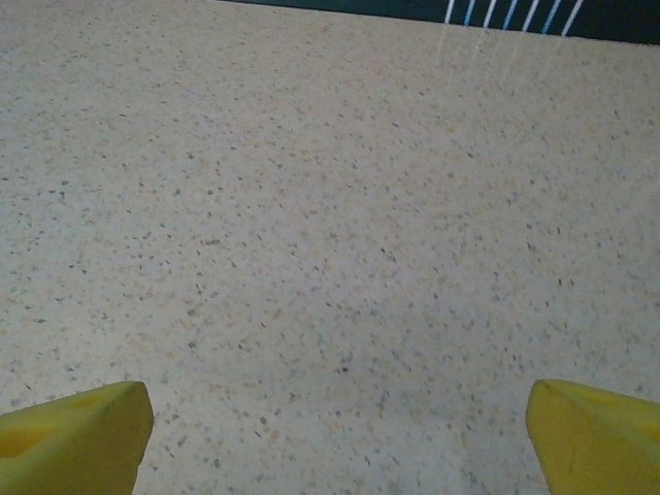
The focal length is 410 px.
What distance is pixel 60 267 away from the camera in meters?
0.22

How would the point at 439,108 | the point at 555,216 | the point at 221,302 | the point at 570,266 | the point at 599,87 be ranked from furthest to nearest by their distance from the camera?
the point at 599,87
the point at 439,108
the point at 555,216
the point at 570,266
the point at 221,302

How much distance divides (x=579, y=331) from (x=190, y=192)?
0.766 ft

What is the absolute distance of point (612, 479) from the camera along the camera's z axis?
0.07 metres

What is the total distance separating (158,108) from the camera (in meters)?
0.29

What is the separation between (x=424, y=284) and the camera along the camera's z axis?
21.9cm

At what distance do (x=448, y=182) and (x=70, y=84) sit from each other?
29.3cm

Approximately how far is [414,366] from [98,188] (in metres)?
0.21

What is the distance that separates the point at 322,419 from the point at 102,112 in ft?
0.87

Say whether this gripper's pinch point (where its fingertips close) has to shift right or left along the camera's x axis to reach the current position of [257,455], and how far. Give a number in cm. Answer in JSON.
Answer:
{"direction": "left", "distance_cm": 3.3}

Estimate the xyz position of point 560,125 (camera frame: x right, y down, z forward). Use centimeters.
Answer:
(17.3, -9.6, 30.3)

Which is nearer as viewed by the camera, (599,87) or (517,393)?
(517,393)

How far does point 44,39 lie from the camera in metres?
0.34

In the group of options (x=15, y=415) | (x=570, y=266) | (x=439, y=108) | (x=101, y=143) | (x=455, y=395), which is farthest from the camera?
(x=439, y=108)

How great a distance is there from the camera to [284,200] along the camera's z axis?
0.25 metres

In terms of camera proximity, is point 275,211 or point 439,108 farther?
point 439,108

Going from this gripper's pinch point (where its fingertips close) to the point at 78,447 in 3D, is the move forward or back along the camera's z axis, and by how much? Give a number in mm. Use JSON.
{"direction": "back", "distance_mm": 24}

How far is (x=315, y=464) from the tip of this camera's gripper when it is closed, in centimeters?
9.3

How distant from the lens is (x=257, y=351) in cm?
19.4

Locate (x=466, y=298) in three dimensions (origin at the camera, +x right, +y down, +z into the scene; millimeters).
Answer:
(72, 25, 215)

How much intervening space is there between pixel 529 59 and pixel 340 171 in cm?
22.5

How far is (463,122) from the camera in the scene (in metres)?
0.30

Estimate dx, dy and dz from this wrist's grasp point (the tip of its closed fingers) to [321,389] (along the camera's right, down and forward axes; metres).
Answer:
(-0.006, 0.029, 0.092)

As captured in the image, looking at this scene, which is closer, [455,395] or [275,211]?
[455,395]

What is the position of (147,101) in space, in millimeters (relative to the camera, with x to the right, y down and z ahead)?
(-137, -112, 300)

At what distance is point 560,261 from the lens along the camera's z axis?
0.23 metres

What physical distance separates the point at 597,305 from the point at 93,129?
0.34 m
